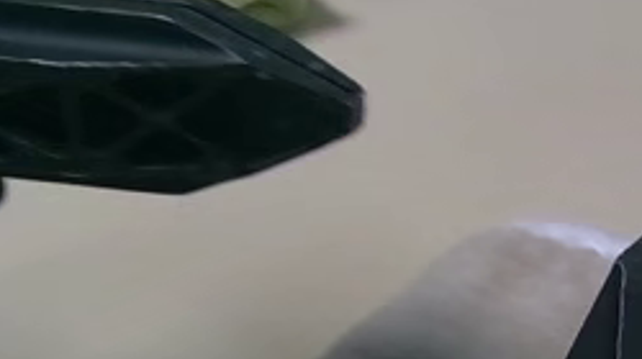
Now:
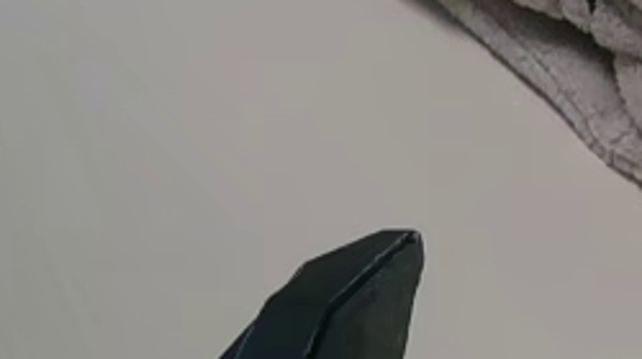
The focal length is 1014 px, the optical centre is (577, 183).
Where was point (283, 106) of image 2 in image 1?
out of view
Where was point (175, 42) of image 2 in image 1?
out of view
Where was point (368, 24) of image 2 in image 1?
out of view
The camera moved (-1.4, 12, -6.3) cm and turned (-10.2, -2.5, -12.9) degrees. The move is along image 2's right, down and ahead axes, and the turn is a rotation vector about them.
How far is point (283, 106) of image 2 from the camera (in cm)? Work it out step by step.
In image 1: out of view, so can't triangulate
Depth by eye ≈ 22.5 cm
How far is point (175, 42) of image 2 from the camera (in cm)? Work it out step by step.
In image 1: out of view, so can't triangulate
Depth by eye ≈ 23.8 cm
